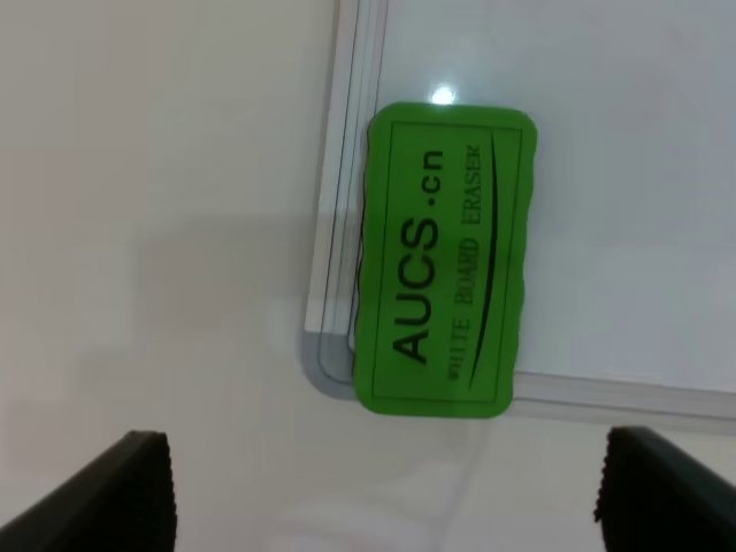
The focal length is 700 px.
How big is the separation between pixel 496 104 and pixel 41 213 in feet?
0.552

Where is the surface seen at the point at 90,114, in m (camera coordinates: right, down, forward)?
(-0.097, -0.056, 0.249)

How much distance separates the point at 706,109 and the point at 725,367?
98 millimetres

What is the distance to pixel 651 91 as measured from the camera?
257 mm

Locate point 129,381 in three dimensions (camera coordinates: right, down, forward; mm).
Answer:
(-89, 41, 263)

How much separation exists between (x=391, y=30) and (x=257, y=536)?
7.77 inches

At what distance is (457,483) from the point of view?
0.275 m

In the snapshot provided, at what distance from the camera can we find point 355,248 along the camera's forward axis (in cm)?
25.7

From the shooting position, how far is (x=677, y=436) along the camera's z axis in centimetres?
27.7

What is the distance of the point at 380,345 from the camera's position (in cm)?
23.8

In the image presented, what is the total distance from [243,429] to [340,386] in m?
0.041

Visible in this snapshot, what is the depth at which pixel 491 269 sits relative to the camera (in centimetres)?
23.5

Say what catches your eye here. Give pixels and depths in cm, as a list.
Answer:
- whiteboard (644, 173): 26.1 cm
- eraser (442, 258): 23.4 cm

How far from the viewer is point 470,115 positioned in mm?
231

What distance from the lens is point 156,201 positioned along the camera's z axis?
0.834 ft
